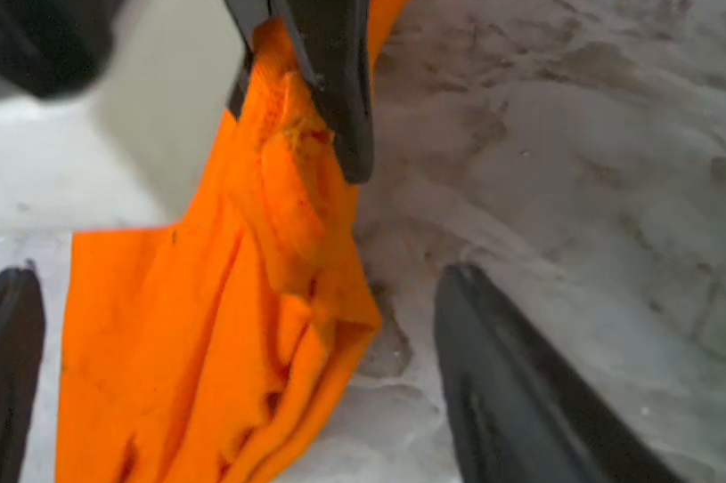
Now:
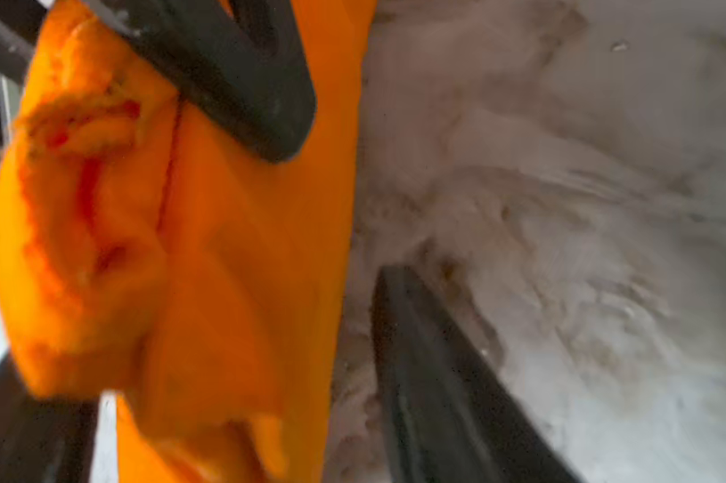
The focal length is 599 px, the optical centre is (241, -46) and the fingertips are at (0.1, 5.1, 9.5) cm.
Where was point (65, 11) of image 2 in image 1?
[275, 61]
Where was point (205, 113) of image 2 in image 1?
[333, 145]
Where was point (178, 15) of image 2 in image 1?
[346, 82]
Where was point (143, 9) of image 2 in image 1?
[336, 78]
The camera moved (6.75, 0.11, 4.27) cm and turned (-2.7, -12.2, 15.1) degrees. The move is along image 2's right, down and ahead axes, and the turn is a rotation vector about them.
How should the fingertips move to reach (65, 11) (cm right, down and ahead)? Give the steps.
Same point in image 1: (275, 61)
Lens distortion: small
With the camera's turn undone = (275, 61) rotated by (2.7, 12.2, -15.1) degrees = (429, 6)
Shift in x = 429 − 65 = 364 px
Pixels from centre = 429 − 241 = 188 px
Depth = (focal length × move right − pixels from centre × move ahead) ÷ shift = (599 × 6.75 − 188 × 4.27) ÷ 364 = (4043.25 − 802.76) ÷ 364 = 3240.49 ÷ 364 = 8.9 cm
Right of the camera = (x − centre x) × depth ÷ focal length = (65 − 241) × 8.9 ÷ 599 = -2.6 cm
Down from the camera = (y − centre y) × depth ÷ focal length = (11 − (-46)) × 8.9 ÷ 599 = 0.8 cm
Offset = (right, down, depth) − fingertips = (-2.6, 0.8, 8.9) − (0.1, 5.1, 9.5) = (-2.7, -4.3, -0.6) cm
If I closed now, would that point be between the fingertips? no
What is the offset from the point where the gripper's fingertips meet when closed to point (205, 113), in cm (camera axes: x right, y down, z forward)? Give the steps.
Same point in image 1: (333, 145)
Lens distortion: small
With the camera's turn undone = (333, 145) rotated by (2.7, 12.2, -15.1) degrees = (513, 77)
Shift in x = 513 − 205 = 308 px
Pixels from centre = 513 − 241 = 272 px
Depth = (focal length × move right − pixels from centre × move ahead) ÷ shift = (599 × 6.75 − 272 × 4.27) ÷ 308 = (4043.25 − 1161.44) ÷ 308 = 2881.81 ÷ 308 = 9.4 cm
Right of the camera ≈ -0.6 cm
Down from the camera ≈ 2.3 cm
Offset = (right, down, depth) − fingertips = (-0.6, 2.3, 9.4) − (0.1, 5.1, 9.5) = (-0.7, -2.8, -0.1) cm
If I closed now, would that point be between the fingertips? no
